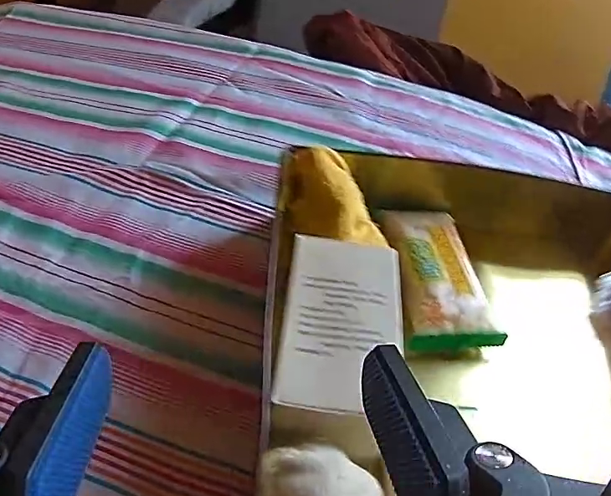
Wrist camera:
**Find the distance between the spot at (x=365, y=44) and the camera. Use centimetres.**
56 centimetres

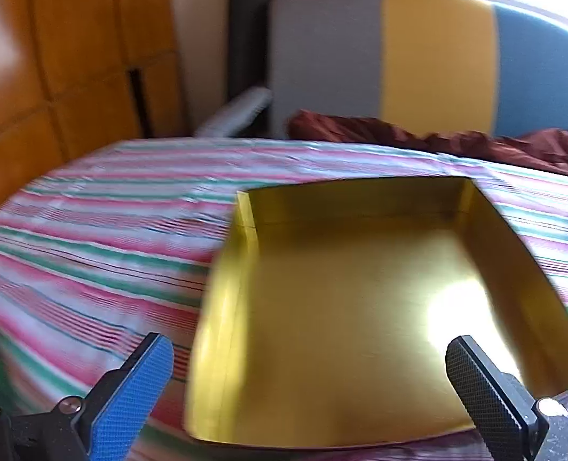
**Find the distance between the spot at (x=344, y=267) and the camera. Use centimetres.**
32 centimetres

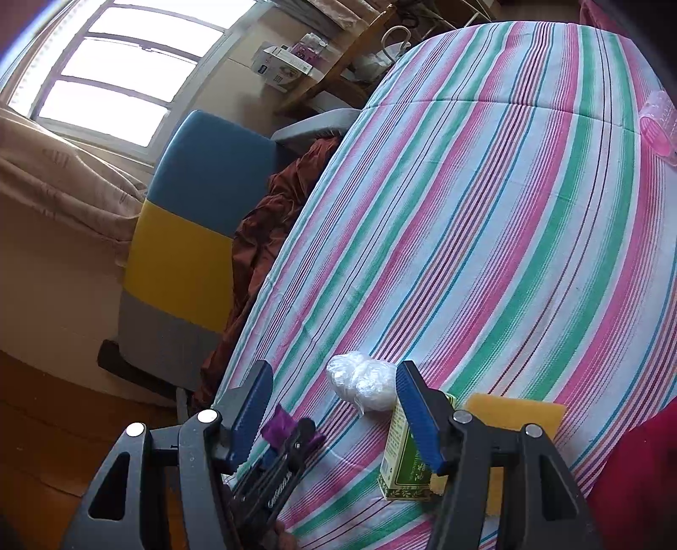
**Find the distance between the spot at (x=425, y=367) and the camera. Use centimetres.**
17 centimetres

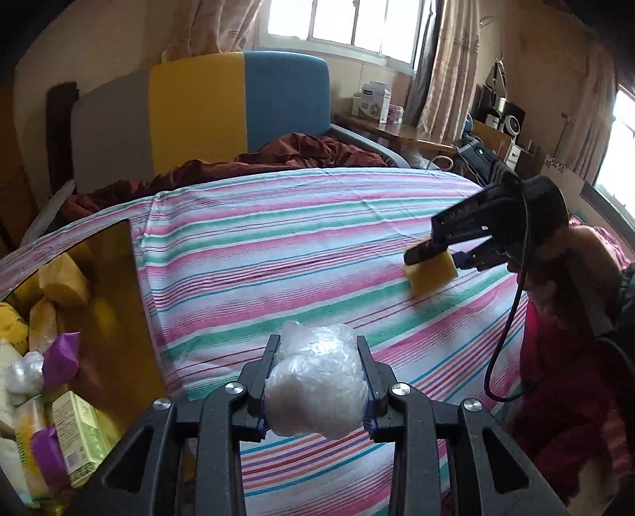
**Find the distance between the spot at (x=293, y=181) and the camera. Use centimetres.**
43 centimetres

